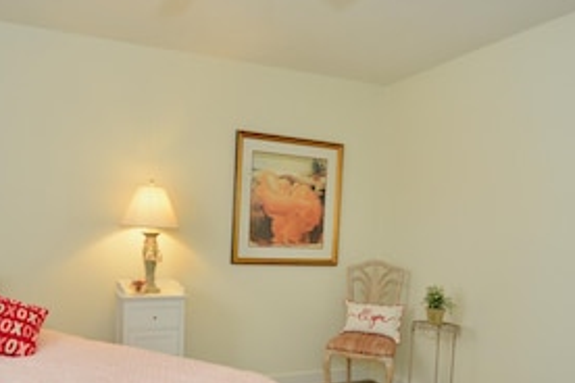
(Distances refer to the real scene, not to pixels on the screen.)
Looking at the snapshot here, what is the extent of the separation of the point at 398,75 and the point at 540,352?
2.14m

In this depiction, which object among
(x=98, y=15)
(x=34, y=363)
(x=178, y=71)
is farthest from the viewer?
(x=178, y=71)

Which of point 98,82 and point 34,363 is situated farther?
point 98,82

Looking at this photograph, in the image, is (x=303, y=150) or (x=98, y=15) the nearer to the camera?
(x=98, y=15)

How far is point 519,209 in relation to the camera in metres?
2.97

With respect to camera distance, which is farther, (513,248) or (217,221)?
(217,221)

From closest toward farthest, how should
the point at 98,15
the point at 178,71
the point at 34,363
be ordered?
1. the point at 34,363
2. the point at 98,15
3. the point at 178,71

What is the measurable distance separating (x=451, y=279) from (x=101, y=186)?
2354 millimetres

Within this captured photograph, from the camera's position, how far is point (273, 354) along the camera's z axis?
363 centimetres

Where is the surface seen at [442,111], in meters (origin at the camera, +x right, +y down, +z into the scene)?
(1.03, -0.50, 3.58)

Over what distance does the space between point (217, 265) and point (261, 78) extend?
4.46 ft

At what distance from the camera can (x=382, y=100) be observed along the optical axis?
4.16 m

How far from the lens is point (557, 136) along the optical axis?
2828 mm

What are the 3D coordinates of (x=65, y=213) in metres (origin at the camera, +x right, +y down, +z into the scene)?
(-1.39, 0.15, 3.07)

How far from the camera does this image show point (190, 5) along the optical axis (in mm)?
2765

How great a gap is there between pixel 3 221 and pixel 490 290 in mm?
2951

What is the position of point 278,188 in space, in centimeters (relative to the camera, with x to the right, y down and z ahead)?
(-8, 1, 370)

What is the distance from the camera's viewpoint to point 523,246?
2909 mm

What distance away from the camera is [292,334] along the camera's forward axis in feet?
12.2

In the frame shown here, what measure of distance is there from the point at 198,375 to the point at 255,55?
94.5 inches

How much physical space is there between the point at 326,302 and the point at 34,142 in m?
2.31

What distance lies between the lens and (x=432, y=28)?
3.01m

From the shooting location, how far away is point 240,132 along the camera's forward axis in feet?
11.8
